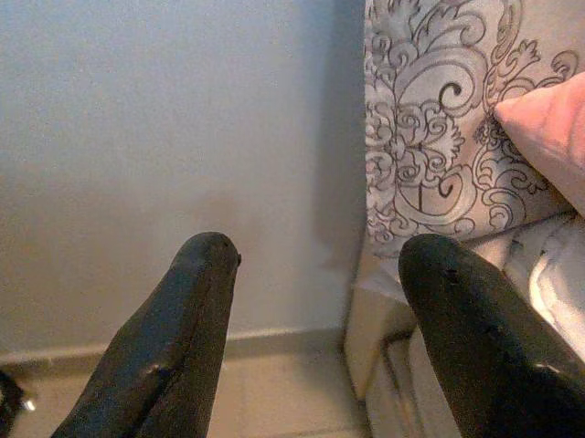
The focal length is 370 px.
Now find how far the spot at pixel [393, 237] is from the spot at pixel [203, 255]. Use centimeters.
Answer: 32
At what distance from the camera does the spot at pixel [310, 89] appear, in centimeters?
Answer: 47
I'd like to know the distance between the spot at pixel [385, 32] and the spot at pixel [533, 191]. Use centimeters.
Answer: 19
Between the spot at pixel [533, 191] and the spot at pixel [61, 157], which is at greater depth?
Answer: spot at pixel [61, 157]
Which of the two, the spot at pixel [203, 255] or the spot at pixel [351, 345], is further from the camera?
Answer: spot at pixel [351, 345]
